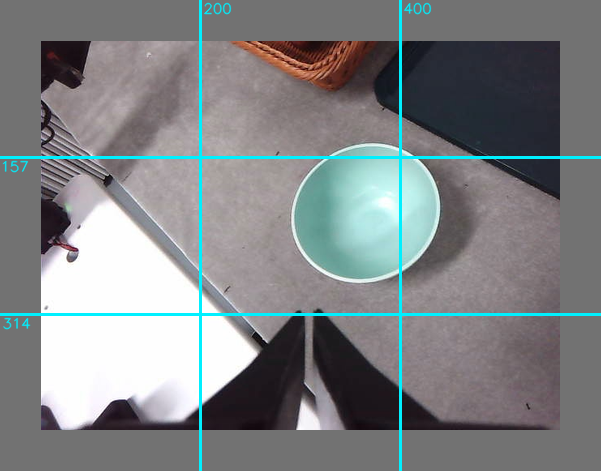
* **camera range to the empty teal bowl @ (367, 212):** 34.4 centimetres.
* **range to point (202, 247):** 39.8 centimetres.
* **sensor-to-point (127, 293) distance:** 41.1 centimetres.
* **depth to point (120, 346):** 39.1 centimetres.
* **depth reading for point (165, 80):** 50.8 centimetres.
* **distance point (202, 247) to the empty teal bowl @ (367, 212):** 18.2 centimetres.
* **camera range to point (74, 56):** 37.7 centimetres.
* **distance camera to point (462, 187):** 32.9 centimetres.
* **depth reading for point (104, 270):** 43.3 centimetres.
